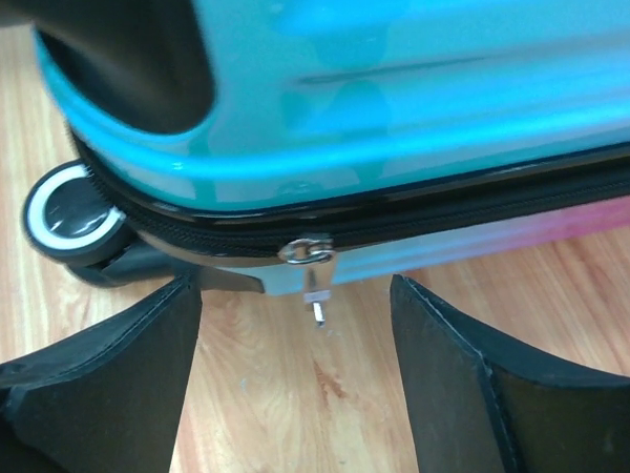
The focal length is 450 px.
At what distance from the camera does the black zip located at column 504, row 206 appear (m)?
Around 0.138 metres.
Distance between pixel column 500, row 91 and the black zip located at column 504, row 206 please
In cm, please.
Around 4.3 centimetres.
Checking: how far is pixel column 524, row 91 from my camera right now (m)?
Around 0.108 metres.
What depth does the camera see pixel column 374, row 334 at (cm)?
Around 24.4 centimetres.
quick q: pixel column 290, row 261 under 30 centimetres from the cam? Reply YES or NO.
YES.
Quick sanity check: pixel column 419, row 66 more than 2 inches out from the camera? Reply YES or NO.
YES.
